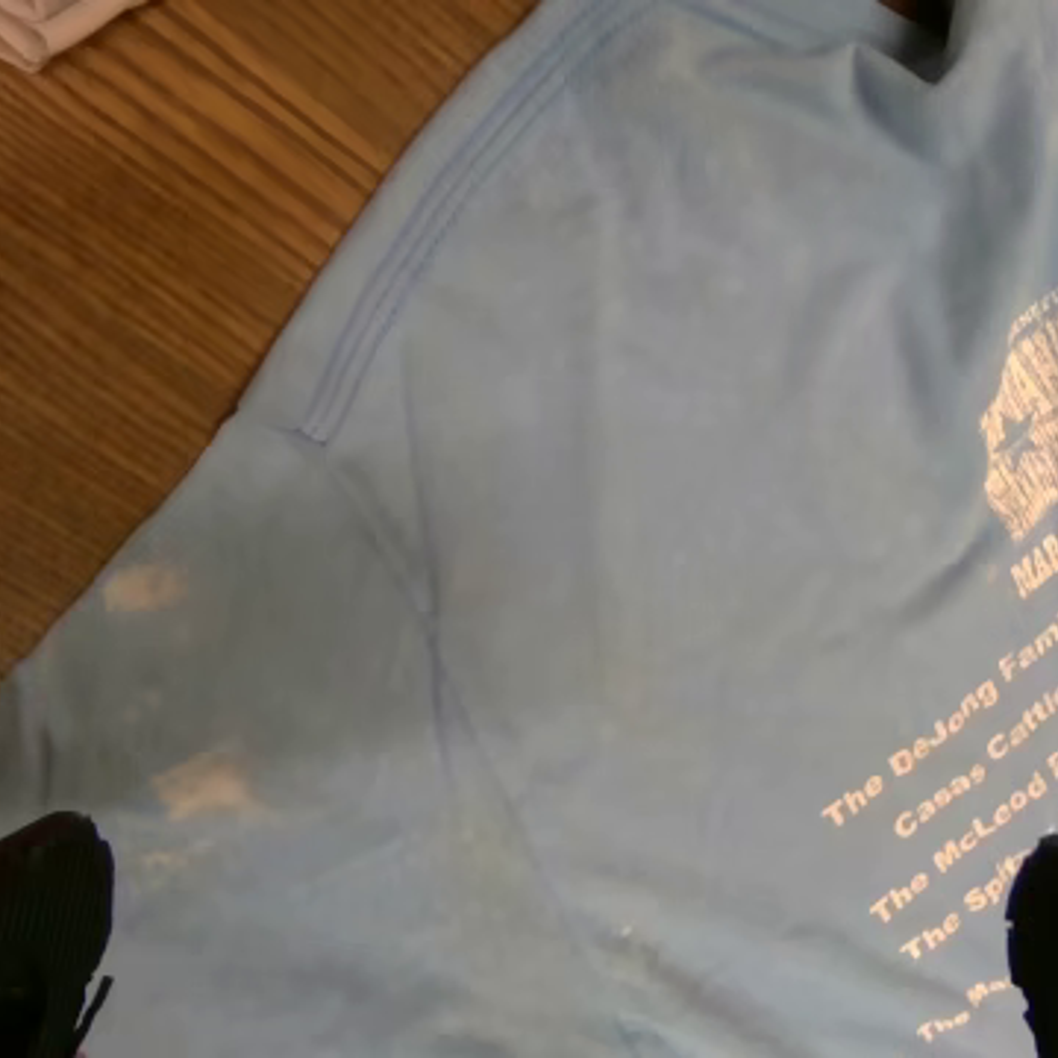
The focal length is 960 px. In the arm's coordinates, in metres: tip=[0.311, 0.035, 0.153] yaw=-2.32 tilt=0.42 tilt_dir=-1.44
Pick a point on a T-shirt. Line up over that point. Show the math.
T-shirt: at (836, 509)
Going straight down, the gripper lands at: (398, 582)
Gap right in the picture ≈ 0.124 m
Gap up in the picture ≈ 0.015 m
Picture right, in the arm's axes = (cos(yaw), sin(yaw)) = (cos(-2.32), sin(-2.32)) = (-0.681, -0.732)
Picture up, in the arm's axes = (-sin(yaw), cos(yaw)) = (0.732, -0.681)
Move = gap right × picture right + gap up × picture up = 0.124 × (-0.681, -0.732) + 0.015 × (0.732, -0.681) = (-0.073, -0.101) m
Target = tip + move = (0.311, 0.035) + (-0.073, -0.101) = (0.238, -0.066) m
Length of the move = √((-0.073)² + (-0.101)²) = 0.125 m
Lined up before the move (within 0.02 m)? 0.125 ≥ 0.02, so no
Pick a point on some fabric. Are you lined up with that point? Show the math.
Fabric: at (24, 42)
Going straight down, the gripper lands at: (398, 582)
Gap right in the picture ≈ -0.079 m
Gap up in the picture ≈ 0.123 m
Picture right, in the arm's axes = (cos(yaw), sin(yaw)) = (cos(-2.32), sin(-2.32)) = (-0.681, -0.732)
Picture up, in the arm's axes = (-sin(yaw), cos(yaw)) = (0.732, -0.681)
Move = gap right × picture right + gap up × picture up = -0.079 × (-0.681, -0.732) + 0.123 × (0.732, -0.681) = (0.144, -0.026) m
Target = tip + move = (0.311, 0.035) + (0.144, -0.026) = (0.455, 0.009) m
Length of the move = √(0.144² + (-0.026)²) = 0.146 m
Lined up (within 0.02 m)? 0.146 ≥ 0.02, so no
